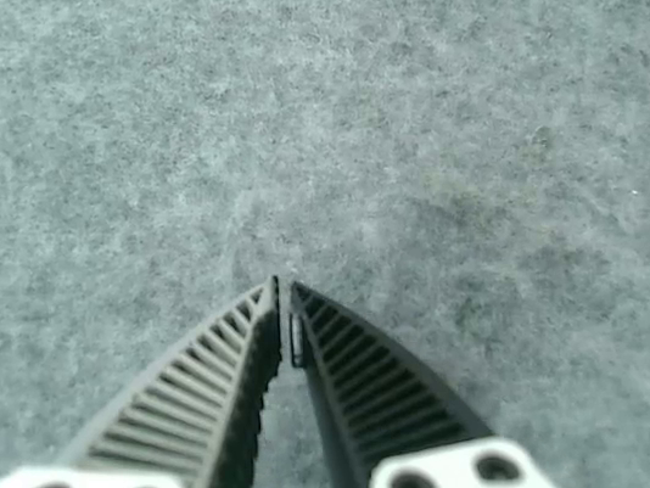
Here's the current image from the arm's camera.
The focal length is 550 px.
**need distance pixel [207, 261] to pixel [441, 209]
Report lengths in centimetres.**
7.7 cm.

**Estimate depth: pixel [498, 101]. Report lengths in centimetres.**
19.3 cm.

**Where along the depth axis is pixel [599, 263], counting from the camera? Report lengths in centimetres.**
17.9 cm.

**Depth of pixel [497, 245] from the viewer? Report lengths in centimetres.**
17.8 cm.

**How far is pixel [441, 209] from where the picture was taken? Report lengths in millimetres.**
180 mm.

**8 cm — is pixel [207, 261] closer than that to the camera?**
No.

